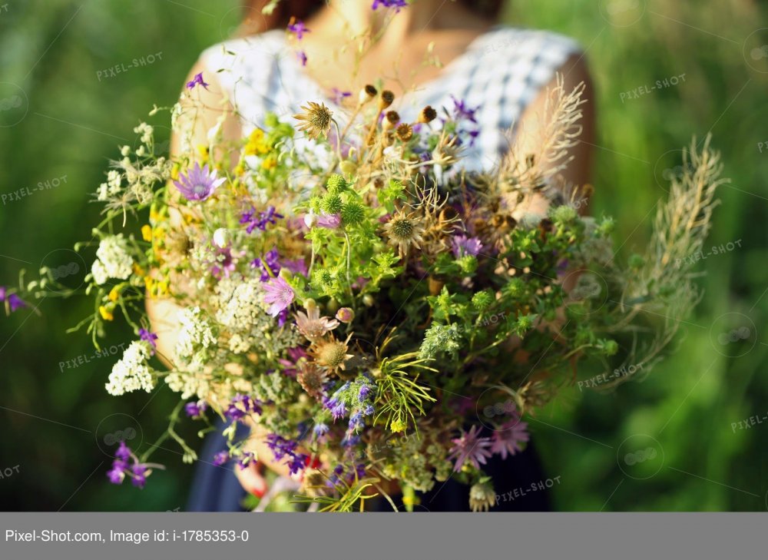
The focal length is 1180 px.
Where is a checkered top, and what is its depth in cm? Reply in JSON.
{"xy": [462, 78], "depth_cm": 120.5}
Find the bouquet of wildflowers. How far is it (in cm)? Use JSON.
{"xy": [376, 289], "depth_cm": 84.7}
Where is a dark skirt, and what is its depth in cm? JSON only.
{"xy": [445, 495], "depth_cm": 107.7}
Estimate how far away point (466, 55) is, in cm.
122.5
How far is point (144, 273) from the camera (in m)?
0.903
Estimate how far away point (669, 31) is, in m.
1.735
